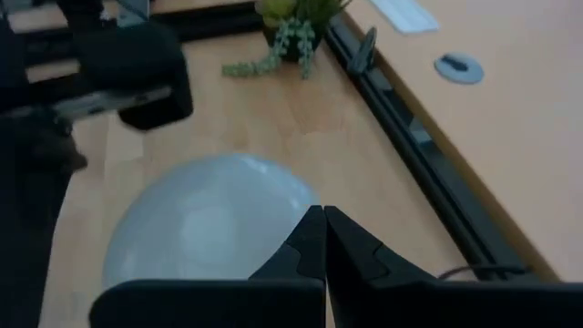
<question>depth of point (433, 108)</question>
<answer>About 41.2 cm.</answer>
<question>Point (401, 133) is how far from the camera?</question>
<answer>About 36.9 cm.</answer>
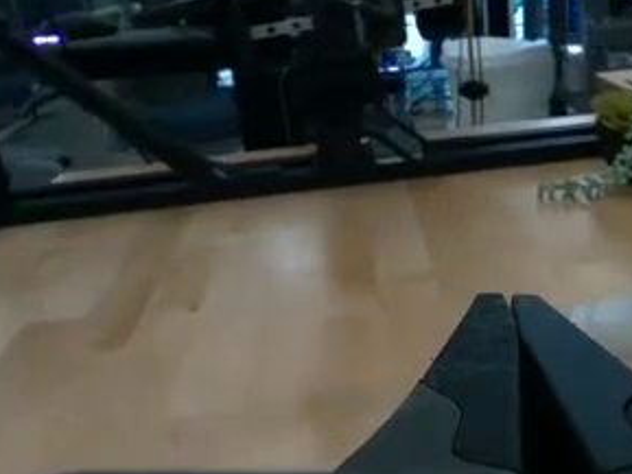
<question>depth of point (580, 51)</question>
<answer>About 251.1 cm.</answer>
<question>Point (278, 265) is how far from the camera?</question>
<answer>About 59.6 cm.</answer>
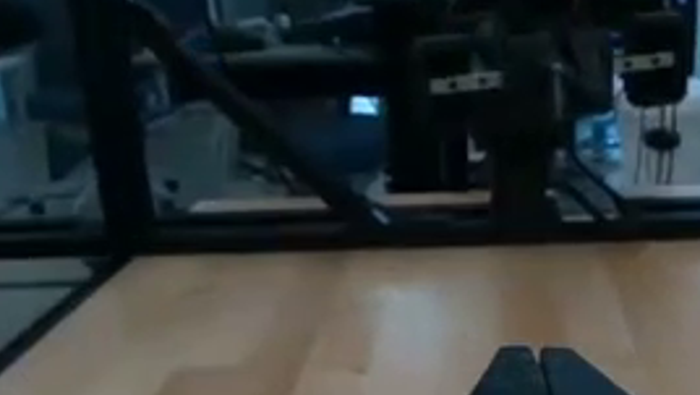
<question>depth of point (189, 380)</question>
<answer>About 55.4 cm.</answer>
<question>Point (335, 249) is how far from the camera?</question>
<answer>About 78.2 cm.</answer>
